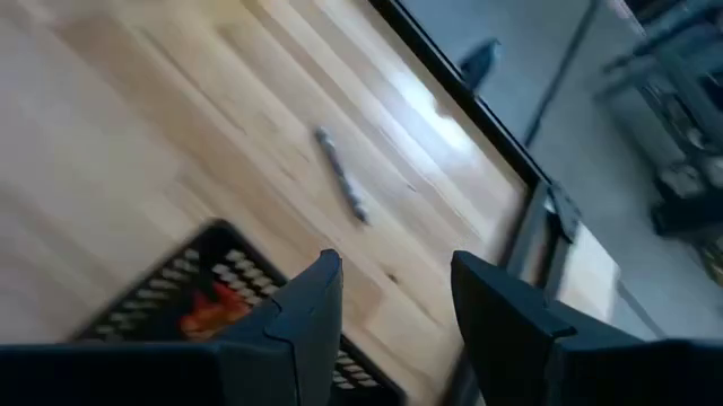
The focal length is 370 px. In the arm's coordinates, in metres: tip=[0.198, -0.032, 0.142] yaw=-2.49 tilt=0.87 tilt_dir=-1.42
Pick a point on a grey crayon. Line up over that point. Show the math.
Grey crayon: pixel (322, 135)
Going straight down, the gripper lands at: (264, 310)
Gap right in the picture ~ 0.034 m
Gap up in the picture ~ 0.145 m
Picture right, in the arm's axes = (cos(yaw), sin(yaw)) = (cos(-2.49), sin(-2.49)) = (-0.795, -0.606)
Picture up, in the arm's axes = (-sin(yaw), cos(yaw)) = (0.606, -0.795)
Move = gap right * picture right + gap up * picture up = 0.034 * (-0.795, -0.606) + 0.145 * (0.606, -0.795) = (0.061, -0.136) m
Target = tip + move = (0.198, -0.032) + (0.061, -0.136) = (0.259, -0.168) m
Length of the move = sqrt(0.061**2 + (-0.136)**2) = 0.149 m
Lined up to begin with (within 0.02 m)? 0.149 >= 0.02, so no
